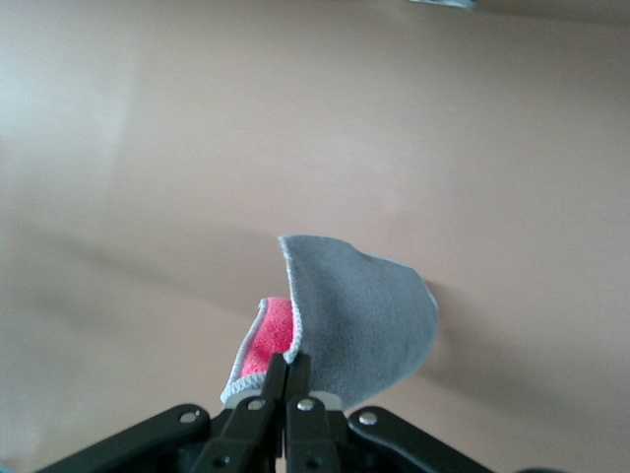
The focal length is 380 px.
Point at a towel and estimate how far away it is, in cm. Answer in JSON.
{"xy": [359, 312], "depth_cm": 19.9}
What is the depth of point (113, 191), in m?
0.611
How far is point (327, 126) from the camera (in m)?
0.505
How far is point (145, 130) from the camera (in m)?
0.591
